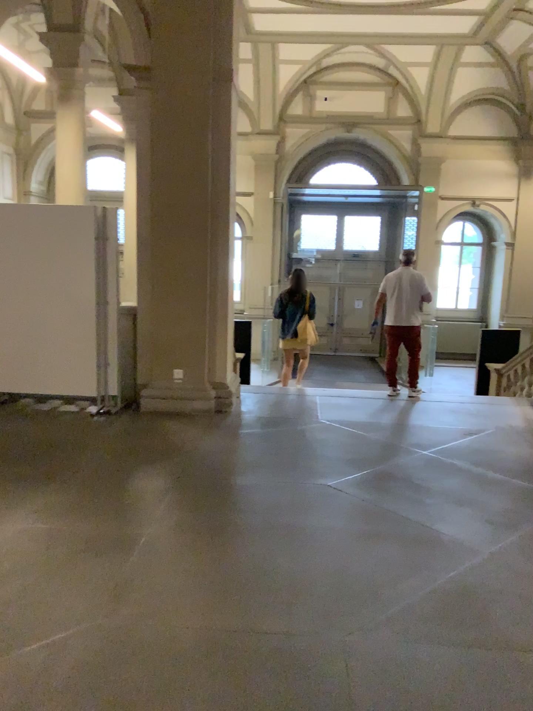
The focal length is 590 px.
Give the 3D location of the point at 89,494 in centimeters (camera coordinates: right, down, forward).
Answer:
(-112, 88, 370)

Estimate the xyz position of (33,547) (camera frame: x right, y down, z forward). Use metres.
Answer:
(-1.20, 0.99, 3.03)

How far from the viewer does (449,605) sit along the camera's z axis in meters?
2.63

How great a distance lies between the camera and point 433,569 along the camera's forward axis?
9.63ft

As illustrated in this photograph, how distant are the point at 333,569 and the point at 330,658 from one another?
2.18 feet

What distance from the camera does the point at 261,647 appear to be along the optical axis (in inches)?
90.8

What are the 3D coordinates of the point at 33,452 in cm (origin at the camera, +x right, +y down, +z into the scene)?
(-173, 73, 436)

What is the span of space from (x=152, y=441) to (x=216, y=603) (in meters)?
2.35

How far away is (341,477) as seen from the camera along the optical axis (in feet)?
13.6

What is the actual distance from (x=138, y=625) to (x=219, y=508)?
1.18 meters

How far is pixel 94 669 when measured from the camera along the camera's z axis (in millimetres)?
2158

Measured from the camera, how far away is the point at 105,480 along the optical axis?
3.93m

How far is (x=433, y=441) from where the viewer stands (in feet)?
16.4

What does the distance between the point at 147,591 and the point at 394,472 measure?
218 centimetres

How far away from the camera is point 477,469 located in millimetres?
4336

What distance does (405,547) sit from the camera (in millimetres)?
3152
